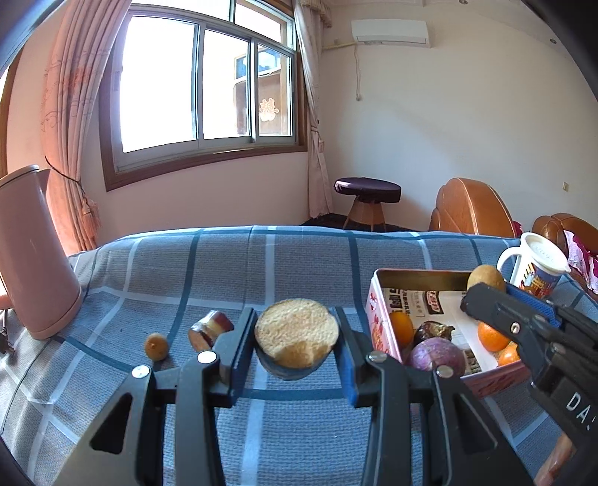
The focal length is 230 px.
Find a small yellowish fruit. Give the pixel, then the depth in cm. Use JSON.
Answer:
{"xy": [156, 345], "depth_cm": 17.7}

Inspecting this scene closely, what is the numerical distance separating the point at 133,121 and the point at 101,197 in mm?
439

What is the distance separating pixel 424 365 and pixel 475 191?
130.3cm

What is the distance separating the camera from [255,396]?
160 mm

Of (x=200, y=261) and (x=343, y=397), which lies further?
(x=200, y=261)

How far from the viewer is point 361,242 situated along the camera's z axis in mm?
288

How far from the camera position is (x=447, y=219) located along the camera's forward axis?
1.328 m

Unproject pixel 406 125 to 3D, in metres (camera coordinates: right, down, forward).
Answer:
(1.140, -1.310, 1.810)

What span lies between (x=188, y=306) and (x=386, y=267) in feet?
0.813

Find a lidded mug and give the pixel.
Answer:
(538, 269)

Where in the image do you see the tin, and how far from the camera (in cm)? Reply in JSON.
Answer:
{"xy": [378, 317], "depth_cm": 19.8}

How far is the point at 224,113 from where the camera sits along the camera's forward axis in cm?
131.7

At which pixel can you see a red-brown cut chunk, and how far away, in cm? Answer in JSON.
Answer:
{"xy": [211, 328], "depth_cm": 18.6}

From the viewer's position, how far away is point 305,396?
0.526ft

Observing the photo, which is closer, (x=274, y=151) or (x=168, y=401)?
(x=168, y=401)

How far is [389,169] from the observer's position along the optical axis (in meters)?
2.109

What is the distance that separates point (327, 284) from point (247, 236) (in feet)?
0.387

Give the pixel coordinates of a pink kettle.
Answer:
[33, 254]

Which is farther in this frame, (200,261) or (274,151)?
(274,151)

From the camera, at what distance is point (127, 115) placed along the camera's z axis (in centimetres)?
75.9

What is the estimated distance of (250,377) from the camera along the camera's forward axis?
17.7 centimetres

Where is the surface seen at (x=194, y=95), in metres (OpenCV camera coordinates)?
(-0.586, -0.963, 1.036)
